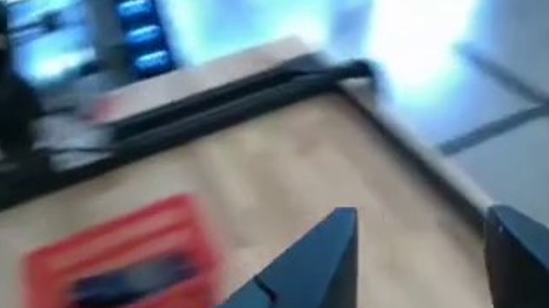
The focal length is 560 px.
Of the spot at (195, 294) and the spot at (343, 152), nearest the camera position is the spot at (195, 294).
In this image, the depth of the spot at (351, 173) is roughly 61.8 centimeters.
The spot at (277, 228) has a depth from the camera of 57.5 centimeters.
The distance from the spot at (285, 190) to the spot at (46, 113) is 27.2 centimeters.
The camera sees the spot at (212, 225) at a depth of 59.8 centimeters.
